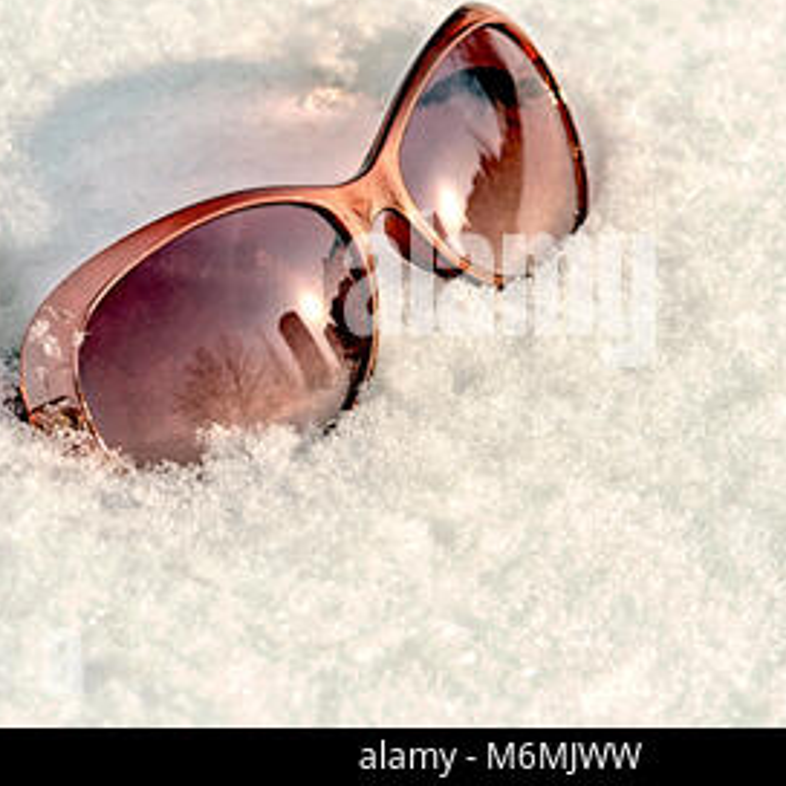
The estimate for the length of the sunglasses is 13.4 cm.
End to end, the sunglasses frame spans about 12.6 cm.
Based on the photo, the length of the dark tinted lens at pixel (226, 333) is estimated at 6.5 cm.
